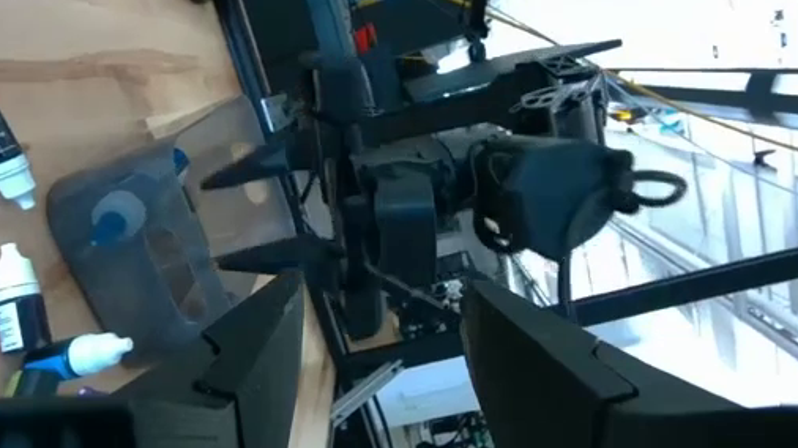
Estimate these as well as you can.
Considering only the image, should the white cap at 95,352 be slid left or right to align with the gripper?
Right.
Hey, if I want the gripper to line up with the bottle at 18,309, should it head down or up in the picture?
Down.
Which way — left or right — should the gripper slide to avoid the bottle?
Right.
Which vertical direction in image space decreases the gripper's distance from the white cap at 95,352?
Down.
